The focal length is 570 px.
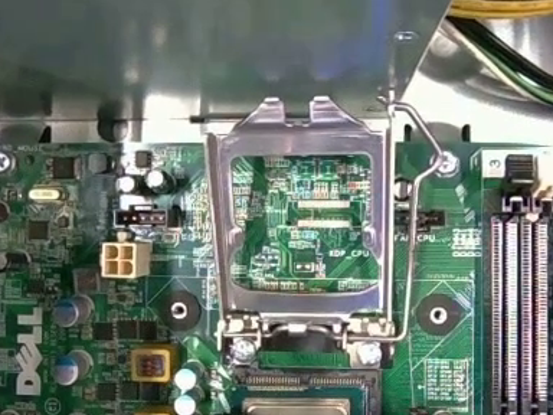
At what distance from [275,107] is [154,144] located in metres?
0.049

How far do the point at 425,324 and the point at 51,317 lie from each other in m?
0.112

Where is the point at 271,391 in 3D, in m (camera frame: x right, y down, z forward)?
(-0.001, 0.052, 0.162)

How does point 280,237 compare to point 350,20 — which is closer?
point 350,20

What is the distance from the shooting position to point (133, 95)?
0.148 meters

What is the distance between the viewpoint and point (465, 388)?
16.1 cm

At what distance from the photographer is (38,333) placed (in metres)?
0.174

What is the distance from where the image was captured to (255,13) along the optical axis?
91 millimetres

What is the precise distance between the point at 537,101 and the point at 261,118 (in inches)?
3.41

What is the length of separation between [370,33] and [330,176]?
71 mm

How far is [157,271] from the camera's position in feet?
0.561

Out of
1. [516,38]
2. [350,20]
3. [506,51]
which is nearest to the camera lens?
[350,20]

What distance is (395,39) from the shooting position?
0.101m

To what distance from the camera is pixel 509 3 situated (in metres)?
0.136

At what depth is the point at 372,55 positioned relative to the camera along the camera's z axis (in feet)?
0.366

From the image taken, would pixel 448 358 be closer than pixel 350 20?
No

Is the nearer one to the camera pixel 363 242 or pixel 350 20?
pixel 350 20

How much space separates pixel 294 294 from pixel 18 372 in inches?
3.47

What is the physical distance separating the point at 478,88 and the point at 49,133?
13.5cm

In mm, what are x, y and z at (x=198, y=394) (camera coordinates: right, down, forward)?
(-23, 54, 165)

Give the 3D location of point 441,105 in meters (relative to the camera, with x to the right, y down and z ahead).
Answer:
(0.050, -0.031, 0.172)

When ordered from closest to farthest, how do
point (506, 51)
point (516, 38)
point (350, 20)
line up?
point (350, 20)
point (506, 51)
point (516, 38)

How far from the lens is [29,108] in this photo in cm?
16.5
